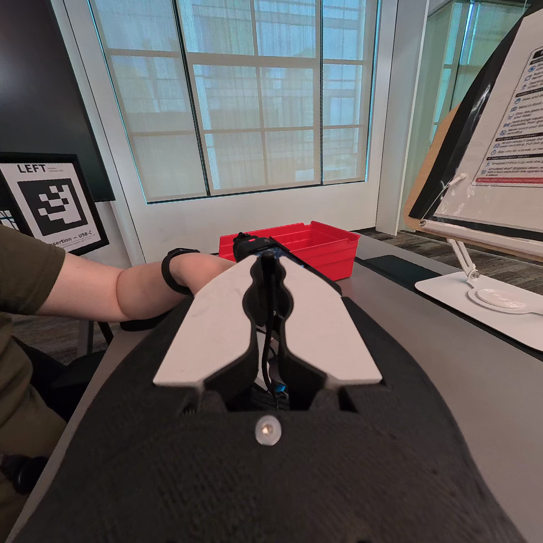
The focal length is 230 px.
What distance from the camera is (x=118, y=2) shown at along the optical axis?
2033 millimetres

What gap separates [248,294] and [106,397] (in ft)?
0.184

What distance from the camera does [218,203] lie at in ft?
9.250

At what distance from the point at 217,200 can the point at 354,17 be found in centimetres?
262.2

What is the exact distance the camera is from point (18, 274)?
1.032 ft

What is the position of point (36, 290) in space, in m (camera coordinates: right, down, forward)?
(-0.341, 0.028, 0.330)

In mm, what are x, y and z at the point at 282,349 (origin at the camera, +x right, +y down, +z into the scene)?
(4, 25, 74)

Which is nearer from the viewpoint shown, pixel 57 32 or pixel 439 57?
pixel 57 32

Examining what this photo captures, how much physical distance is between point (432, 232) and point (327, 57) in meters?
3.355

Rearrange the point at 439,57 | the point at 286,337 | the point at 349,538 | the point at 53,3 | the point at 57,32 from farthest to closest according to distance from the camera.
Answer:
the point at 439,57 → the point at 53,3 → the point at 57,32 → the point at 286,337 → the point at 349,538

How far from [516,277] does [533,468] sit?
2505 millimetres

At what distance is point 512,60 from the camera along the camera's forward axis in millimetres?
335

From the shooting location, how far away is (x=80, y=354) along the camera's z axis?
1271 mm

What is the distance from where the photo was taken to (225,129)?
2.629 meters

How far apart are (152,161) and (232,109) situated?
1067 millimetres

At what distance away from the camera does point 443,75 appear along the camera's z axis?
124.11 inches

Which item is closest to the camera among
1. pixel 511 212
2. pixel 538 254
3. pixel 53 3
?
pixel 538 254

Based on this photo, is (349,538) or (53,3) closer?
(349,538)

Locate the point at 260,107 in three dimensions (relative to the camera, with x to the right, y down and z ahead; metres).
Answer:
(-0.135, -1.912, 2.656)

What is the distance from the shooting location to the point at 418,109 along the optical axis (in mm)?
2921

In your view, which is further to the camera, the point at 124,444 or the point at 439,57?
the point at 439,57

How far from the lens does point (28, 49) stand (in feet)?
3.144
